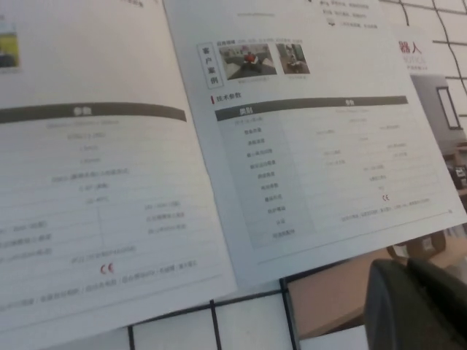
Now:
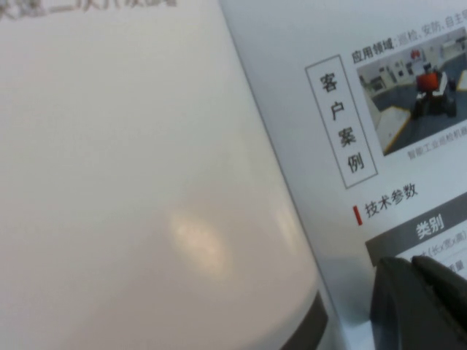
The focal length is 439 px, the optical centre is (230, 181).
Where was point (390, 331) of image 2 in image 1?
on the gripper
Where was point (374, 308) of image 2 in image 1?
on the gripper
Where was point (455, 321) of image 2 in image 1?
on the gripper
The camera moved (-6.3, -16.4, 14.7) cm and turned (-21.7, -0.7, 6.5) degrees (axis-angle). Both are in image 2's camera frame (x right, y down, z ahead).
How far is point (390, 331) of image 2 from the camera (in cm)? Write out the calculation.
In image 1: it moves with the camera, so can't triangulate
Estimated depth: about 9.2 cm
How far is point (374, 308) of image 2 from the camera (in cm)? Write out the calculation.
In image 1: it moves with the camera, so can't triangulate
Estimated depth: about 10.6 cm
